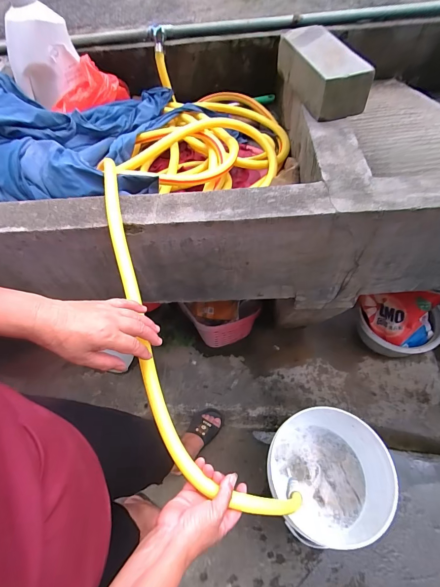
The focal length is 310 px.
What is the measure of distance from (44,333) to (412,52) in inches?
47.78

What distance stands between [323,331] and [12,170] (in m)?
1.119

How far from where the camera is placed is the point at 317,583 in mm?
876

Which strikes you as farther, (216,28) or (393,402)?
(393,402)

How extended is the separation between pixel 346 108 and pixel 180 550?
0.739 meters

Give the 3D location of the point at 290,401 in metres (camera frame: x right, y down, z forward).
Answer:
(0.257, 0.393, 1.117)

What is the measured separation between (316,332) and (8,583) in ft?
3.883

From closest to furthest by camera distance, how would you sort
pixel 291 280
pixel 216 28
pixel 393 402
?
pixel 291 280, pixel 216 28, pixel 393 402

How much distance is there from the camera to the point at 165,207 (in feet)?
1.698

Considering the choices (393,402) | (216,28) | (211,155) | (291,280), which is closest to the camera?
(291,280)

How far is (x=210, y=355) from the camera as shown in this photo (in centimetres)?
123.8

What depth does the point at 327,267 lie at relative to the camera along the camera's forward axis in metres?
0.601

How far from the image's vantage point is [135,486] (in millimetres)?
610

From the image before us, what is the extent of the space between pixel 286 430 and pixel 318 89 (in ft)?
2.914

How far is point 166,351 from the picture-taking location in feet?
4.149

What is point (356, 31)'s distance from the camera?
887 mm

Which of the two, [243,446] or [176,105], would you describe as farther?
[243,446]

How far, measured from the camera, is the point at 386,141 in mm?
668

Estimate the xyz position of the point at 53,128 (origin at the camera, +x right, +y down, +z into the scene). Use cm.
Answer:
(-38.6, -38.2, 71.2)

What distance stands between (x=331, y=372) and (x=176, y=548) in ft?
3.118

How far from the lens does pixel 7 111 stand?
0.672m

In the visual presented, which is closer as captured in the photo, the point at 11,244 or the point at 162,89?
the point at 11,244

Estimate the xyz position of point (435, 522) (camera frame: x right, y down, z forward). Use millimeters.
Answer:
(652, 692, 929)
